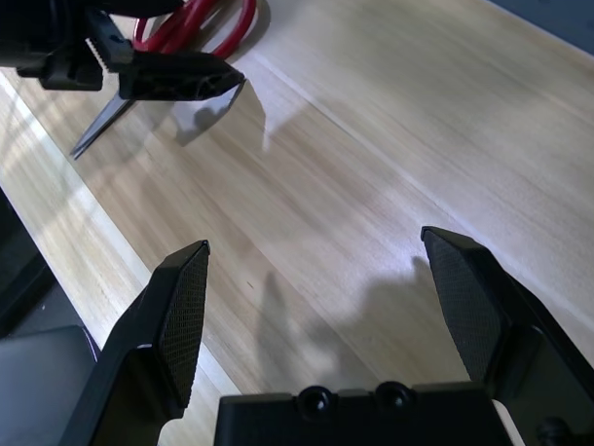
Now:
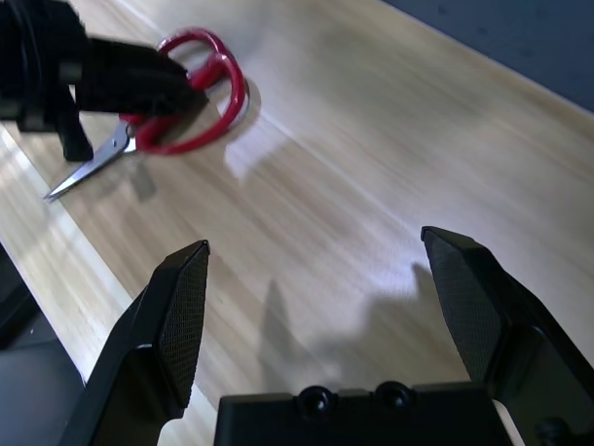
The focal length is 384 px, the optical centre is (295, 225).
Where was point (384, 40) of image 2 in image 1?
[430, 10]
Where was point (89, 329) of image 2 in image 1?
[111, 309]
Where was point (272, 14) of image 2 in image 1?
out of view
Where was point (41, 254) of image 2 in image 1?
[60, 230]
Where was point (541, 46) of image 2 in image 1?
out of view
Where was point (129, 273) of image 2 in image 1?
[149, 250]
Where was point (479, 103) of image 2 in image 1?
[535, 82]
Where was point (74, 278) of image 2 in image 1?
[93, 253]
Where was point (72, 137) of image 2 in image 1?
moved
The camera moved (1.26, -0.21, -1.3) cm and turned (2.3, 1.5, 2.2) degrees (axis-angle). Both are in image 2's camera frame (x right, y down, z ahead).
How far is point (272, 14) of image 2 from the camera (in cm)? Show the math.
Same point in image 1: out of view, so can't triangulate
Estimated depth ≈ 27.4 cm
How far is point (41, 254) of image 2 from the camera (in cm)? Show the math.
Same point in image 1: (60, 230)
Lens distortion: small
Without the rotation = (60, 230) rotated by (-2.3, -1.5, -2.2) degrees = (46, 255)
Disparity in x = 46 − 41 = 5 px, too small to triangulate
Estimated depth ≈ 28.3 cm
